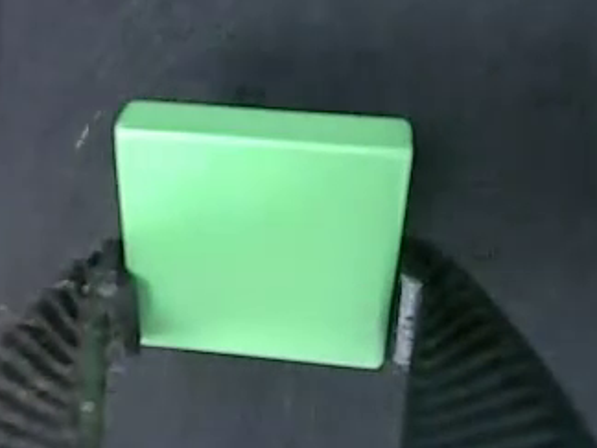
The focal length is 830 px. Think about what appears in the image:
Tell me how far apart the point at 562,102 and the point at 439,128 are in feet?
0.057

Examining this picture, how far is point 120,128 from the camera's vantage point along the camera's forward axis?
10.8 centimetres

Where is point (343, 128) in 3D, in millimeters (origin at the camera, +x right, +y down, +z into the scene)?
(6, -13, 109)

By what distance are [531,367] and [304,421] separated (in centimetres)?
6.6

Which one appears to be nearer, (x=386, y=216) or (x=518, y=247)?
(x=386, y=216)

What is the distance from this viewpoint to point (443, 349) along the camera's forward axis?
10.6 centimetres

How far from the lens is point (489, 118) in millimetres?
121

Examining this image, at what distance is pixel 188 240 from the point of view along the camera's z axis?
0.381 feet

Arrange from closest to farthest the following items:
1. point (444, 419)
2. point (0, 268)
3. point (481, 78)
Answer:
point (444, 419), point (481, 78), point (0, 268)

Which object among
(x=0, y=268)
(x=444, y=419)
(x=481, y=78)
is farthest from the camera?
(x=0, y=268)

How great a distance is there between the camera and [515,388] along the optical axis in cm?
10.0

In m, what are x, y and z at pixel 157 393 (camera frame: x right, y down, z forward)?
(-0.026, 0.031, 0.156)

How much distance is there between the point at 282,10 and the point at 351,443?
88 mm

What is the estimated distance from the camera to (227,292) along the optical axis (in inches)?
4.75

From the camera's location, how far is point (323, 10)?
112 millimetres

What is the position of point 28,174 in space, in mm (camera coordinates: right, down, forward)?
(-42, -8, 128)

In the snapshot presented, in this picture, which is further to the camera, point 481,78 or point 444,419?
point 481,78

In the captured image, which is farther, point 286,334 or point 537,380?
point 286,334

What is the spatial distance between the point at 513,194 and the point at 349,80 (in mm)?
32

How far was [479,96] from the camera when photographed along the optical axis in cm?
11.9

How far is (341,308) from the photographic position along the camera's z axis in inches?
4.75

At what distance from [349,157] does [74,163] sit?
0.046 metres
